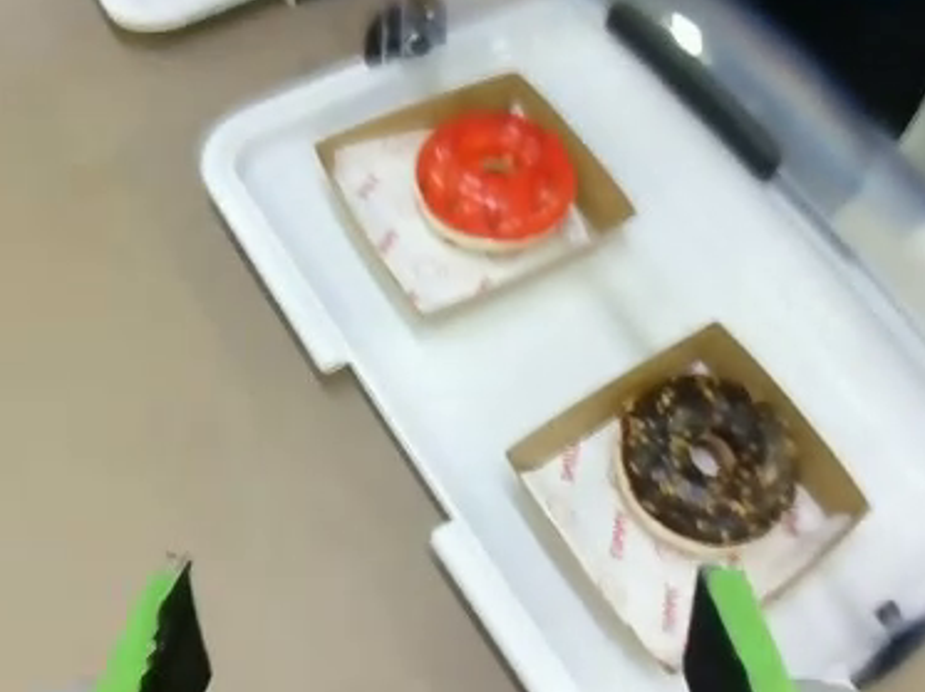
### Which has the larger depth value, the cardboard box near x=464, y=274 or the chocolate donut near x=708, y=457?
cardboard box

### In the real world, how wide is the cardboard box near x=464, y=274, in centimetres? Digits only.
14.3

